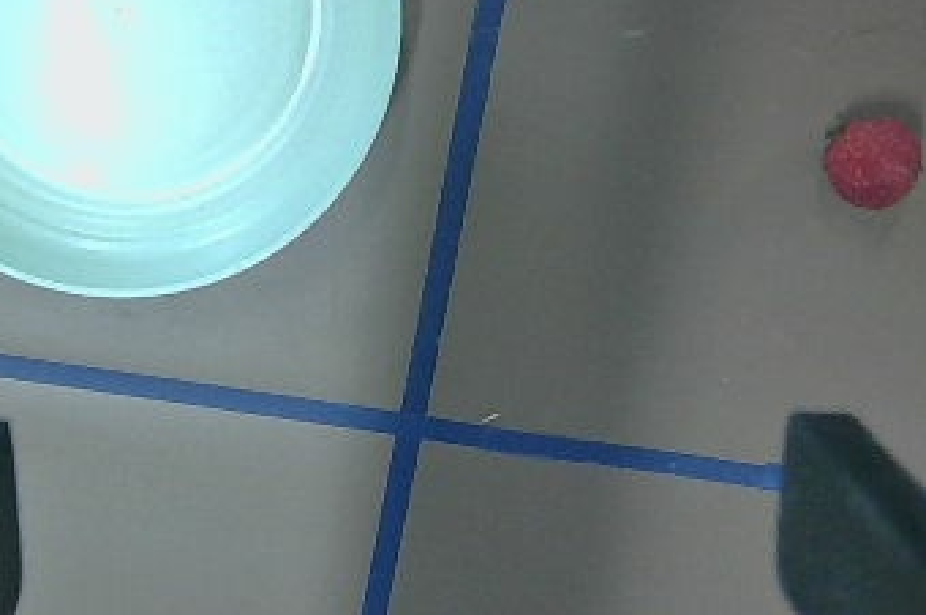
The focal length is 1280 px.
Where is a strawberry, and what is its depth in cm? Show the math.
Location: (872, 159)
Edges: (872, 118), (872, 208)
Size in the image = 208 − 118 = 90 px
Real size ≈ 3.1 cm
Distance from the camera = focal length × real size / size in the image = 1280 × 3.1 / 90 = 44.1 cm
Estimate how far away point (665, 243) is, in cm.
46.6
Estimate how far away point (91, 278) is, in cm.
45.3
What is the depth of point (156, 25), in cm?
44.5
